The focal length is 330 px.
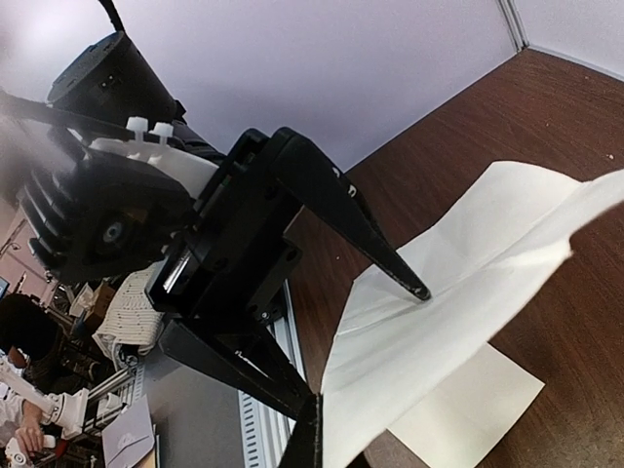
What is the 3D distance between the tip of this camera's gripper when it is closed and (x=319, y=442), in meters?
0.024

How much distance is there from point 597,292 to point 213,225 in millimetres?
367

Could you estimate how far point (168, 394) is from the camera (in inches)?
22.71

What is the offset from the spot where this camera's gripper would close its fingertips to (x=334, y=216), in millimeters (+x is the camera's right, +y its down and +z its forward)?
(5, -60, 32)

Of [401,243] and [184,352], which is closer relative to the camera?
[184,352]

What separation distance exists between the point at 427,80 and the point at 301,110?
0.928ft

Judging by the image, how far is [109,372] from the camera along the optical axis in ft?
7.349

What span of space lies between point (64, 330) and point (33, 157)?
3648mm

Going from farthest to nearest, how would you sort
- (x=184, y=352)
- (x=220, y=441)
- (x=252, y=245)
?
(x=220, y=441) > (x=252, y=245) > (x=184, y=352)

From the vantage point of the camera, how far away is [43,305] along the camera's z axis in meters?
2.453

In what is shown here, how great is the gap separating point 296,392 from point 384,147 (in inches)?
22.88

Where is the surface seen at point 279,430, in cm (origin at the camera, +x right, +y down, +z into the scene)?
(-5.0, 26.7, 38.9)

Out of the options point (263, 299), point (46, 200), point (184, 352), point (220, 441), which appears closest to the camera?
point (46, 200)

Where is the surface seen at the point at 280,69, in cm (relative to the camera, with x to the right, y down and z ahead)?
(-6.9, -30.7, 57.4)

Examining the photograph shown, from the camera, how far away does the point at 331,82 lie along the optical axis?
0.608 metres

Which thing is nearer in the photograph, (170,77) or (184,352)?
(184,352)

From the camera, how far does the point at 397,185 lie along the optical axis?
555 millimetres

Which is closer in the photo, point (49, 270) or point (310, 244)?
point (49, 270)

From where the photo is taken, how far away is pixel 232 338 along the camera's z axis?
0.156m

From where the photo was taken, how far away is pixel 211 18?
1.600 feet

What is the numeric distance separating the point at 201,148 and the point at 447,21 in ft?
2.123

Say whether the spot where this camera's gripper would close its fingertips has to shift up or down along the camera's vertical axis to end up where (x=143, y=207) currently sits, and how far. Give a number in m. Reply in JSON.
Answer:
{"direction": "up", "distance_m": 0.062}

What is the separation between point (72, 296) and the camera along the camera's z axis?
9.196 ft

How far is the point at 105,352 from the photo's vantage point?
768 millimetres

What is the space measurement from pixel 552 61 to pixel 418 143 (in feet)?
1.142

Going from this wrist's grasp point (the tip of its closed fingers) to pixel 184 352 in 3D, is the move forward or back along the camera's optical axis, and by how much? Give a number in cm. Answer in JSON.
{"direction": "forward", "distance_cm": 4.2}

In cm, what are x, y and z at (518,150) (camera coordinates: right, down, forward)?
(30.9, -12.4, 43.2)
